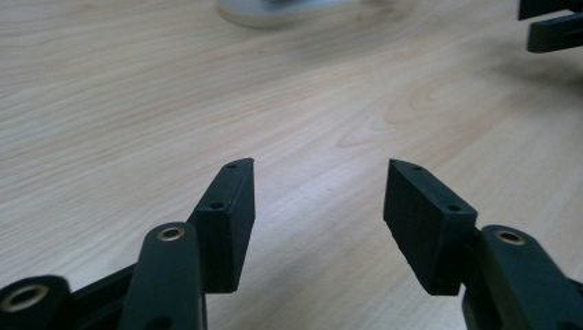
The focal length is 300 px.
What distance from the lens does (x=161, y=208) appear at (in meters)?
0.14

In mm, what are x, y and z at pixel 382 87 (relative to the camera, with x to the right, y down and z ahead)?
(70, -60, 229)

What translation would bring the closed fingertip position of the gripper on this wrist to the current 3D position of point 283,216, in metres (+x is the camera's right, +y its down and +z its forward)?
(-0.014, 0.023, 0.035)

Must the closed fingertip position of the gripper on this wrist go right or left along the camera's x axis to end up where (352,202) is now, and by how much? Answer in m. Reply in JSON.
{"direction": "right", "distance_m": 0.022}

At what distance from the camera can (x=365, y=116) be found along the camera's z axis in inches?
8.03

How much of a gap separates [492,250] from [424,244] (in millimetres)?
18

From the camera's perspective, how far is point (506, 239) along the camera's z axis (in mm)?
64

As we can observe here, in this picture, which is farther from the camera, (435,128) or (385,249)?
(435,128)

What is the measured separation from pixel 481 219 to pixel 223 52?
0.673 ft

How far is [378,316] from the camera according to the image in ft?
0.41

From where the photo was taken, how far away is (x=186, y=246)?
0.06 meters

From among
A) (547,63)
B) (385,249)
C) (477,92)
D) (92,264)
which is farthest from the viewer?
(547,63)

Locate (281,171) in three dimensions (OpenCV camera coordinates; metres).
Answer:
(-0.006, 0.003, 0.164)

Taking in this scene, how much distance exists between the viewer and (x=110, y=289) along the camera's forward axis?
0.06 meters

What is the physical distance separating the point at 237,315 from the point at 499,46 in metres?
0.36

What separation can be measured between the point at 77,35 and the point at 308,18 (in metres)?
0.19

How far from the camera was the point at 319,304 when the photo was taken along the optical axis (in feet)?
0.40

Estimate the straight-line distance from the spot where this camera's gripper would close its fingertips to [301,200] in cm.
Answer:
4.6

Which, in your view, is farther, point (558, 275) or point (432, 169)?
point (432, 169)

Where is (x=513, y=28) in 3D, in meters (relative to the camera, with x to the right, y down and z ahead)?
(0.261, -0.162, 0.348)

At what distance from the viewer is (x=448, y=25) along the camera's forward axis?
32.4 centimetres

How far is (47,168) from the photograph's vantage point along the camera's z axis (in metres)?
0.14

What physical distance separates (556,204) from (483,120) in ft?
0.24

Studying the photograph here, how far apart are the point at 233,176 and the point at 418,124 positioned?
16.2 centimetres

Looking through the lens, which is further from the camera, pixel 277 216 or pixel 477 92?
pixel 477 92

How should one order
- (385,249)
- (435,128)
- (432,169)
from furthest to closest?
(435,128) > (432,169) > (385,249)

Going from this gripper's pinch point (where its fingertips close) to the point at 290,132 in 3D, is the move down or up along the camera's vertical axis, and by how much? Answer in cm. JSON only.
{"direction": "up", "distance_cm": 2.2}
